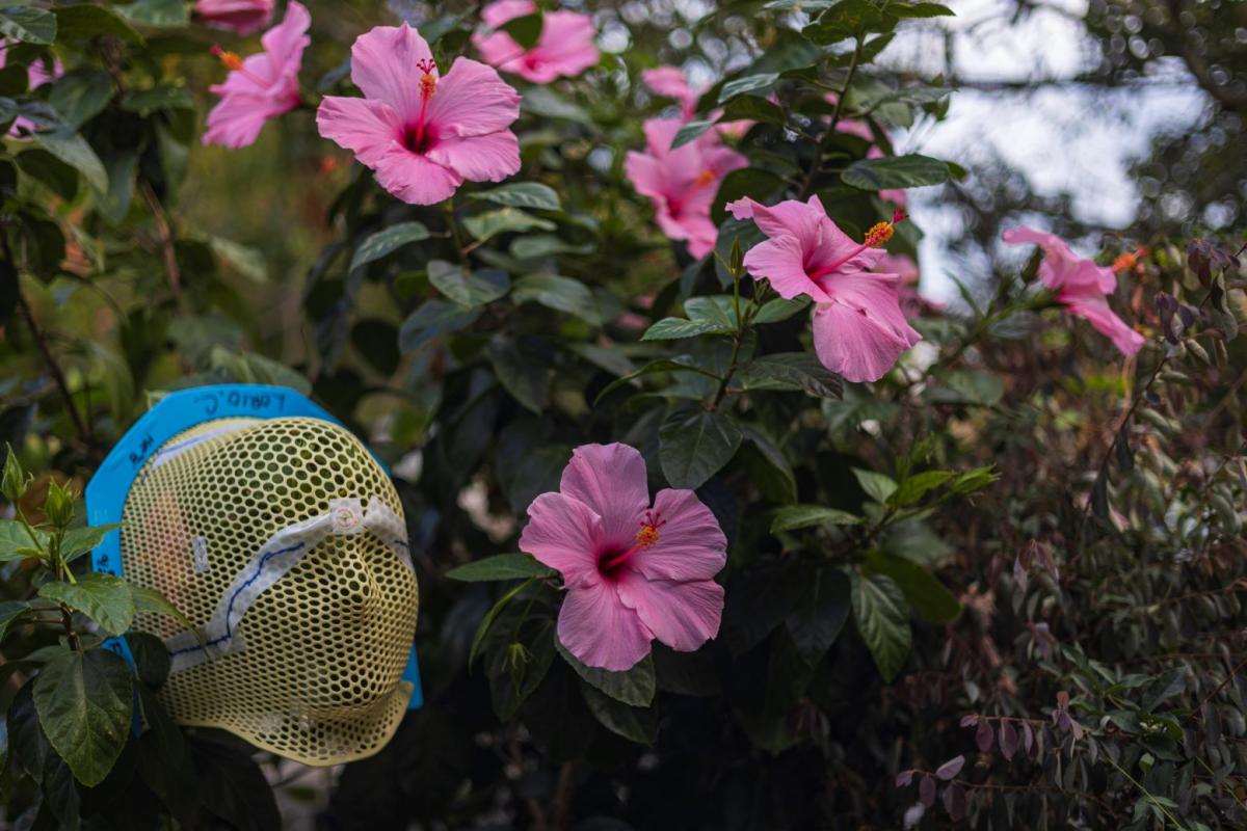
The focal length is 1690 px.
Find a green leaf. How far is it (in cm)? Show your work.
Pixel: (86, 709)
Endpoints: (81, 651), (91, 785)
Span in the image = √((91 − 81)² + (785 − 651)²) = 134 px
Real span ≈ 7.9 cm
Depth = focal length × real span / span in the image = 1690 × 7.9 / 134 = 99.6 cm
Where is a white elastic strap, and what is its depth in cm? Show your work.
Pixel: (276, 567)
Endpoints: (169, 654), (381, 502)
Span in the image = √((381 − 169)² + (654 − 502)²) = 261 px
Real span ≈ 16.4 cm
Depth = focal length × real span / span in the image = 1690 × 16.4 / 261 = 106.2 cm
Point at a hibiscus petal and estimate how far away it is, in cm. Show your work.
Pixel: (610, 487)
Endpoints: (585, 445), (635, 536)
Span in the image = √((635 − 585)² + (536 − 445)²) = 104 px
Real span ≈ 6.4 cm
Depth = focal length × real span / span in the image = 1690 × 6.4 / 104 = 104.0 cm
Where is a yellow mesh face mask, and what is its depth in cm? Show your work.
Pixel: (274, 581)
Endpoints: (177, 394), (361, 756)
Span in the image = √((361 − 177)² + (756 − 394)²) = 406 px
Real span ≈ 25.8 cm
Depth = focal length × real span / span in the image = 1690 × 25.8 / 406 = 107.4 cm
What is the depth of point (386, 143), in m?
1.080
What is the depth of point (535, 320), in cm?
132.6
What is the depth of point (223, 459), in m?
1.077
